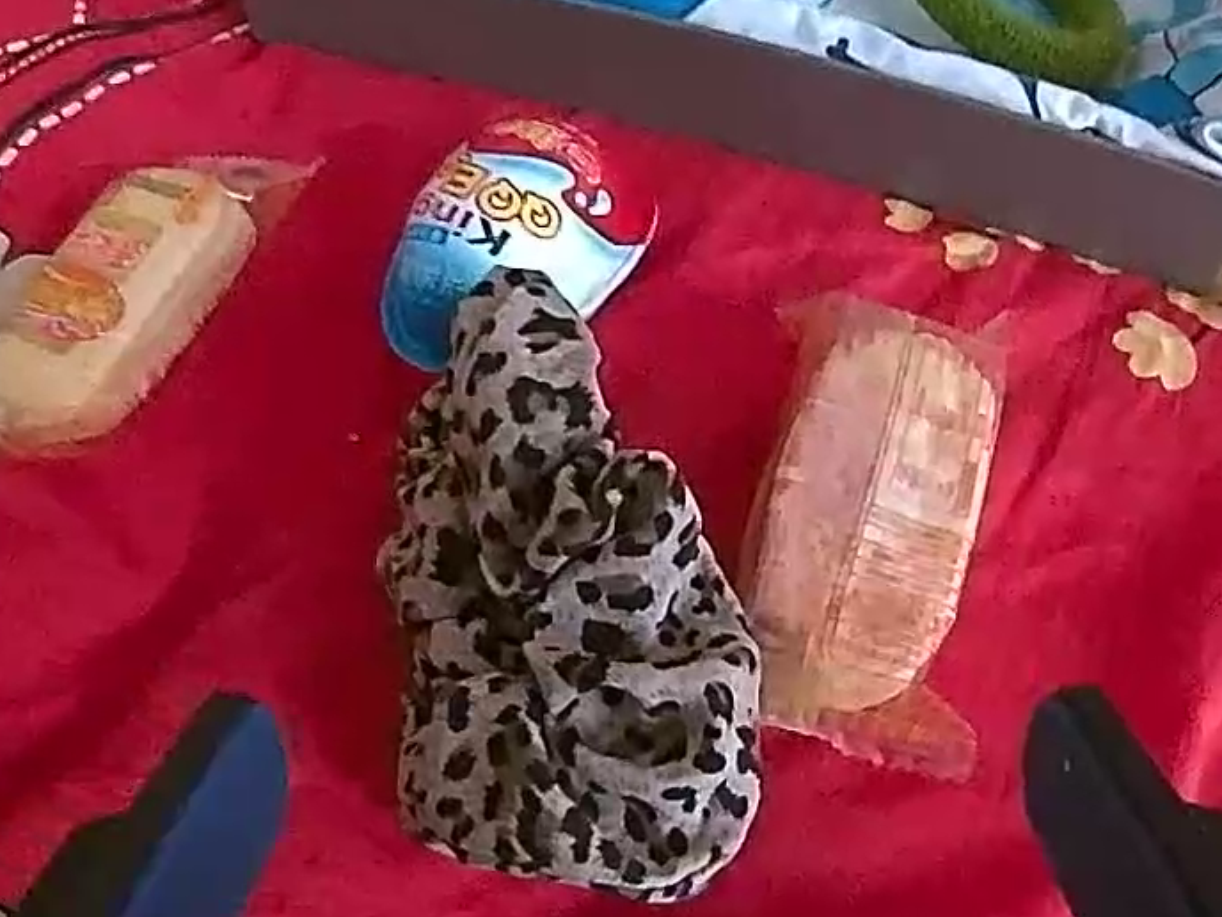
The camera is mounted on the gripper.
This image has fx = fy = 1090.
Input: To close the gap between the yellow snack cake packet located at (123, 303) and the leopard scrunchie by moving only the yellow snack cake packet located at (123, 303), which way should the arm slide it in the image, left or right?
Output: right
Input: Imagine showing someone this image flipped left-to-right; which object would they see farther left, the yellow snack cake packet located at (123, 303) or the leopard scrunchie?
Output: the leopard scrunchie
